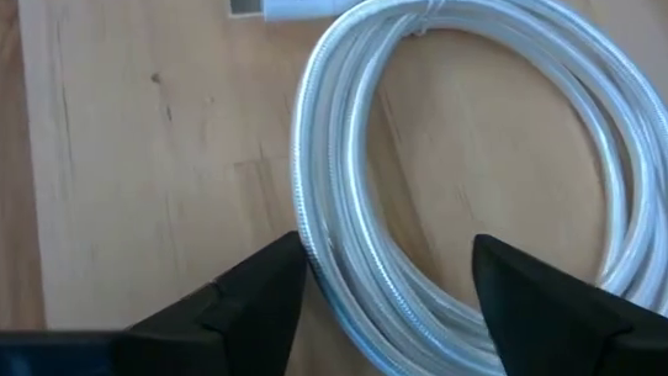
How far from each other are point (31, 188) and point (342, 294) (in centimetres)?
7.7

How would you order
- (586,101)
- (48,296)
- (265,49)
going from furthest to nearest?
(586,101) → (265,49) → (48,296)

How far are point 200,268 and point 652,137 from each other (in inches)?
6.33

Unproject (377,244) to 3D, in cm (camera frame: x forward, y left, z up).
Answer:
(10.3, -1.1, -1.5)

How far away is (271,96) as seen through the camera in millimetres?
118

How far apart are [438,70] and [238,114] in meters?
0.071

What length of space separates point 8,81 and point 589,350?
13.5 cm

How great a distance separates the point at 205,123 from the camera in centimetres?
11.0

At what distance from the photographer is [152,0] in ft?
0.378

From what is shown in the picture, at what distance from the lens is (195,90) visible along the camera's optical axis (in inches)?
4.41

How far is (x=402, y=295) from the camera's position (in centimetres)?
10.1

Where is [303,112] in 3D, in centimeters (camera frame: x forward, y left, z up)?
(11.0, 0.8, 2.0)

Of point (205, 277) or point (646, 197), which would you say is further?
point (646, 197)

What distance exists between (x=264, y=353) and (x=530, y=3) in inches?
5.72

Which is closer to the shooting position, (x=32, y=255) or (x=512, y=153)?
(x=32, y=255)

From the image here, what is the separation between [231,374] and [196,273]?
42 mm

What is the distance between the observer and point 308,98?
11.1 cm

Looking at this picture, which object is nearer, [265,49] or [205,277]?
[205,277]

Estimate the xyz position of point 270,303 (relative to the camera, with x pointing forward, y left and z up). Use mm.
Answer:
(80, 13, -23)

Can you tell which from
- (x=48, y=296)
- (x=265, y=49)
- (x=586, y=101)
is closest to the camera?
(x=48, y=296)

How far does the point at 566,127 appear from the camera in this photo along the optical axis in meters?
0.150

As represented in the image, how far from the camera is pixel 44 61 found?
0.103 m

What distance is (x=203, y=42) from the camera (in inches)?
4.59
